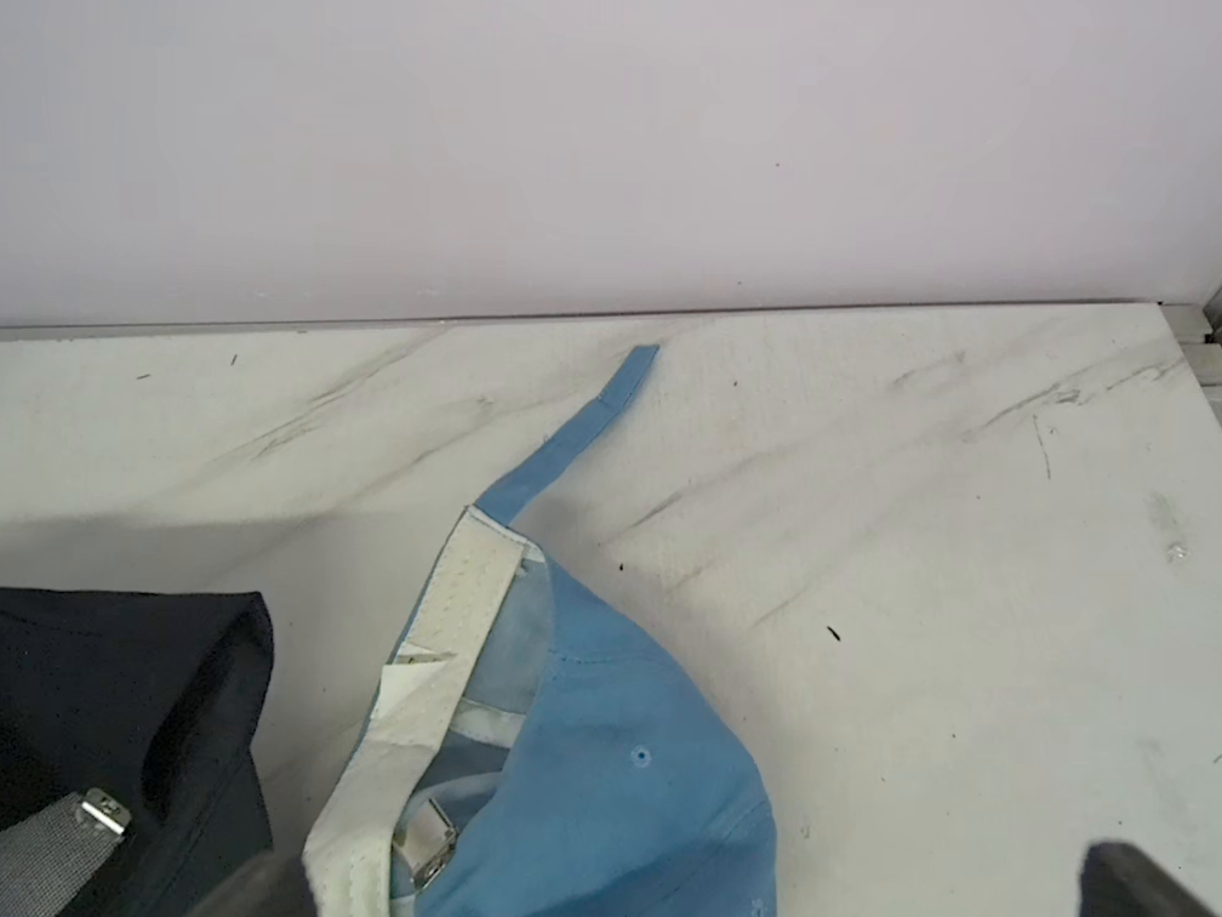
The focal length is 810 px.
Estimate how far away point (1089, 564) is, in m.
0.392
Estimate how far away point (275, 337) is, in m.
0.437
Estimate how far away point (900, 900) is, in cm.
30.9
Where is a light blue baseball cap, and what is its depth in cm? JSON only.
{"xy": [543, 830], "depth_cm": 26.7}
